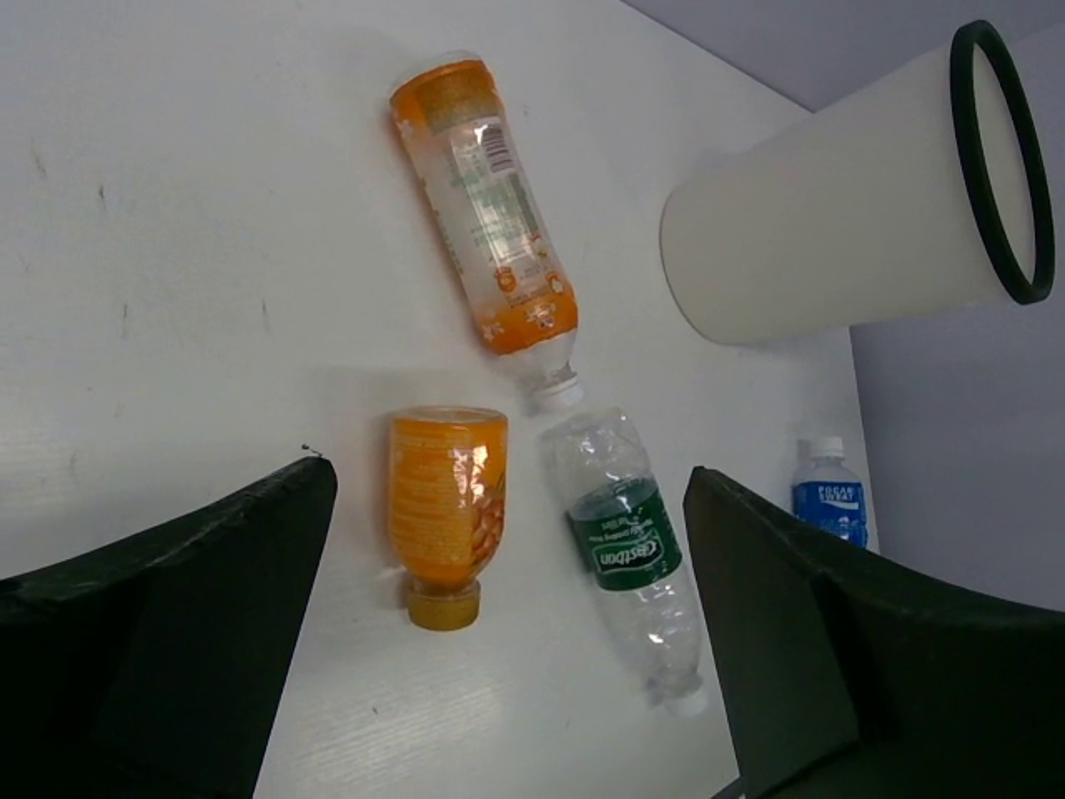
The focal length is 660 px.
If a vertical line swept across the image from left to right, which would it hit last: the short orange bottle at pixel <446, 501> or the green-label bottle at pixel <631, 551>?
the green-label bottle
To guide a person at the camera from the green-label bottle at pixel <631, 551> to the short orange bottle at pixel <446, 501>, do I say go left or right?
left
